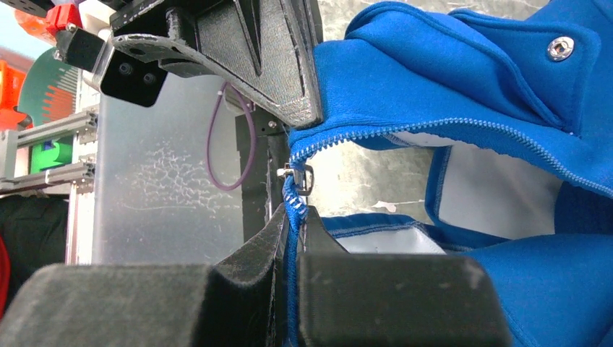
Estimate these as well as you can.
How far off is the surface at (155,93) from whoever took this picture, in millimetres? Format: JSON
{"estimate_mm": 227}
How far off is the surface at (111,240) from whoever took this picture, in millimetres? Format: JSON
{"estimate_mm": 647}
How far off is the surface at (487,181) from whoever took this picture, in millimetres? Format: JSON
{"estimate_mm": 412}
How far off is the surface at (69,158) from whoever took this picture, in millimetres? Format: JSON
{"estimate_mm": 740}
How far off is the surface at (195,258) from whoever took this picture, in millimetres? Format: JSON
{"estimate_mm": 562}
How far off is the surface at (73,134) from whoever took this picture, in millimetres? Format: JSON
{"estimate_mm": 734}
